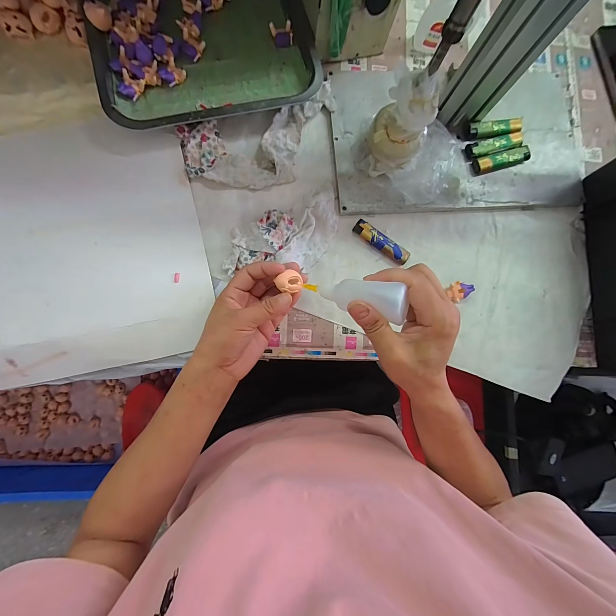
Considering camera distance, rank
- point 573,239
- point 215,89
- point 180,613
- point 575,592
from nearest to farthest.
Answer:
1. point 180,613
2. point 575,592
3. point 215,89
4. point 573,239

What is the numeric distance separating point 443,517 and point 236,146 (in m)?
0.461

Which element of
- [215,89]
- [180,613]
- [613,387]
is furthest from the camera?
[613,387]

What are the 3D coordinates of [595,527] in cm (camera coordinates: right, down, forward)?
(57.1, 43.7, 56.1)

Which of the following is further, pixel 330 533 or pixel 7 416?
pixel 7 416

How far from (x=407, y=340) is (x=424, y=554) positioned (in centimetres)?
15.3

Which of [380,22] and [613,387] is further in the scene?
[613,387]

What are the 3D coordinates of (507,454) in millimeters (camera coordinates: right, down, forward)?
(352, 258, 496)

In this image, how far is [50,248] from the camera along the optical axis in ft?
1.049

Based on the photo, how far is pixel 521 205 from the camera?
0.391 meters

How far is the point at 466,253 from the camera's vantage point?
0.380 metres

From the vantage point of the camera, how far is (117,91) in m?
0.329

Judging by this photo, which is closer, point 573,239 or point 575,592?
point 575,592

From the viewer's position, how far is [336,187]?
0.368m

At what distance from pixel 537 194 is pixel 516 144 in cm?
7.5

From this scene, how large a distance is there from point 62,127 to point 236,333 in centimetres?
33.5

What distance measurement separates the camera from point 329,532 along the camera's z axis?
0.219m

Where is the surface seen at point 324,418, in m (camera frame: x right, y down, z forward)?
(0.022, 0.150, 0.382)

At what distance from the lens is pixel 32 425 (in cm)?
77.3

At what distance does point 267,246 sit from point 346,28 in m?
0.297

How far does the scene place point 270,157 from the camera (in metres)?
0.346

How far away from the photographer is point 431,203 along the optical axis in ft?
1.216

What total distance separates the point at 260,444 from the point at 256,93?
0.434 m
